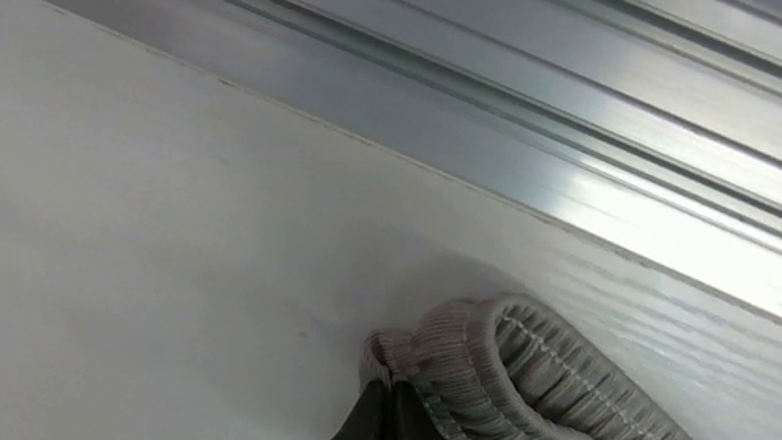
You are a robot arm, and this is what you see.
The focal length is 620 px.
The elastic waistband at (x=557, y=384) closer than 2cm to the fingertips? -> No.
